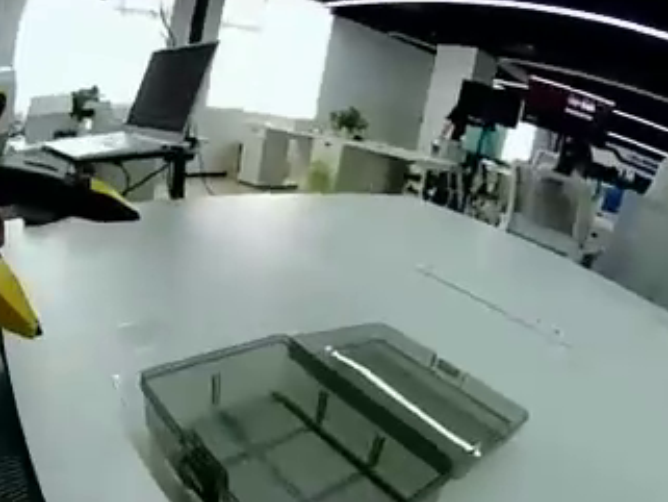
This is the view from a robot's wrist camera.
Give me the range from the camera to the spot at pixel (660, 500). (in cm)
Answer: 24.9
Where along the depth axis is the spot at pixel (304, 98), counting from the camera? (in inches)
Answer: 208.5
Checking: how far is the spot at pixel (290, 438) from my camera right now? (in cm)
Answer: 27.7
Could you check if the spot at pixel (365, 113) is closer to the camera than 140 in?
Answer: no
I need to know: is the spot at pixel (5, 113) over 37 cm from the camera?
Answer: no
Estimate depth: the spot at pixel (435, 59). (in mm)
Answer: 5885
